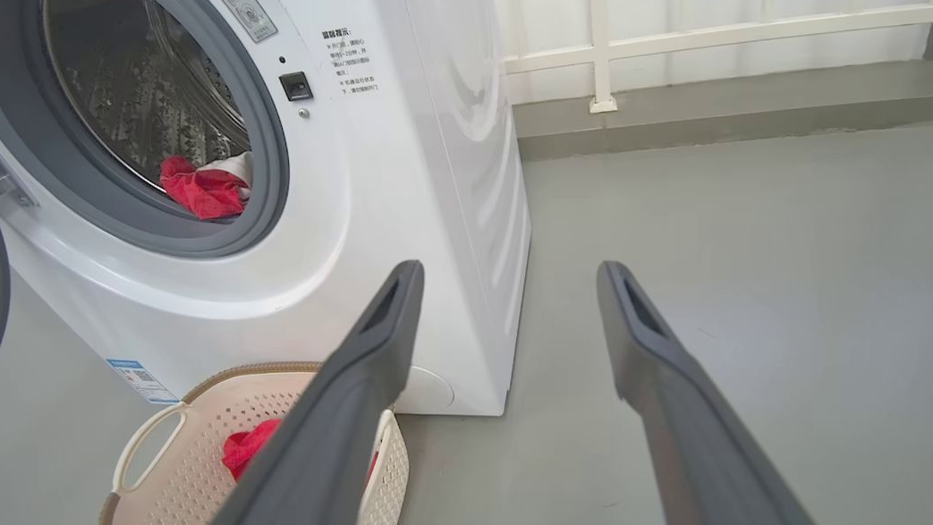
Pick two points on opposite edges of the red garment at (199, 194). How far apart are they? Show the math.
Real size ≈ 6.1 cm
Opposite edges: (194, 213), (209, 166)
Size in the image = √((209 − 194)² + (213 − 166)²) = 49 px
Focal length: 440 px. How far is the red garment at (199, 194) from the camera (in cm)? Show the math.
Distance = focal length × real size ÷ size in the image = 440 × 6.1 ÷ 49 = 54.8 cm
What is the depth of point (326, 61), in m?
0.324
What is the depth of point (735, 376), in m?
0.592
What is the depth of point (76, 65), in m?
0.522
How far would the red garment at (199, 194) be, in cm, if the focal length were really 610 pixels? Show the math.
Distance = focal length × real size ÷ size in the image = 610 × 6.1 ÷ 49 = 75.9 cm
